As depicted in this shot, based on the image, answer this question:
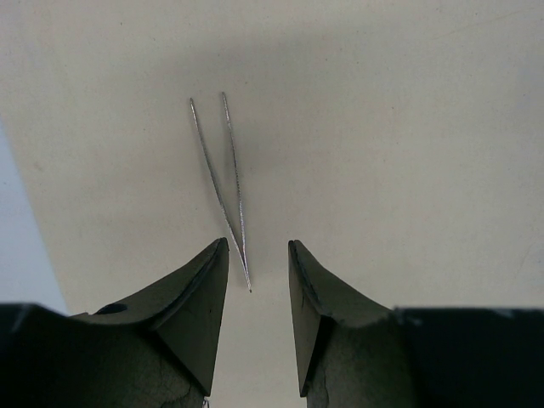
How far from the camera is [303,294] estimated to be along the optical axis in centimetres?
9.0

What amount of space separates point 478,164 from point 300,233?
0.14m

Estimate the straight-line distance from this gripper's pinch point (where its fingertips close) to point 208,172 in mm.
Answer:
89

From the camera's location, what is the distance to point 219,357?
0.875ft

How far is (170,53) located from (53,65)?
6.8 centimetres

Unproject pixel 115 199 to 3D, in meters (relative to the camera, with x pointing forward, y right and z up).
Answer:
(0.220, -0.102, 0.006)

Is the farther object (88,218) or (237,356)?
(237,356)

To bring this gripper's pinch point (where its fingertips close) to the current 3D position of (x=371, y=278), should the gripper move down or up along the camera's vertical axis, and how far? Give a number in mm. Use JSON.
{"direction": "down", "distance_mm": 38}

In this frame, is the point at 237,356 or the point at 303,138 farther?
the point at 237,356

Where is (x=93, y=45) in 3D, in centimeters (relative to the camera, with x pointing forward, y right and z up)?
(19.1, -10.2, 9.4)

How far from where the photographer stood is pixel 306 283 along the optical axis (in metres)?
0.09

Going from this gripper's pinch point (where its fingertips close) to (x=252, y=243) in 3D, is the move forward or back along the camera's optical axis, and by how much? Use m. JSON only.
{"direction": "forward", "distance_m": 0.090}

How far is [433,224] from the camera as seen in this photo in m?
0.25

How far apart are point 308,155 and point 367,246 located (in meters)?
0.08

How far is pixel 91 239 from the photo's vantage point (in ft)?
0.74

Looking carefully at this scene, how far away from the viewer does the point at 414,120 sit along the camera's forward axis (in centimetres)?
22.4

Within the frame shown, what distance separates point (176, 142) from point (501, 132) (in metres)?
0.22

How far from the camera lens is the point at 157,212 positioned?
0.23 m

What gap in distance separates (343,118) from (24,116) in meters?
0.20

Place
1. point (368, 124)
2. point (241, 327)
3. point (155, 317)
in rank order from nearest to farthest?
point (155, 317) < point (368, 124) < point (241, 327)

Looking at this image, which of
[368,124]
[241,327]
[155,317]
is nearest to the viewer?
[155,317]

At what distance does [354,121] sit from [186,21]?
0.12 meters

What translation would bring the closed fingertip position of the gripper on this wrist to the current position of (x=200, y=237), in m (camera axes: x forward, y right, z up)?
(0.084, -0.044, -0.004)

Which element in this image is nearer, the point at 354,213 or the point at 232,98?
the point at 232,98

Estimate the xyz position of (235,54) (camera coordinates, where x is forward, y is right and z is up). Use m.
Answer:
(0.200, -0.021, 0.092)

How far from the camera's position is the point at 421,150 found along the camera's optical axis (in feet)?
0.76

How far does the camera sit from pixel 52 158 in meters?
0.21
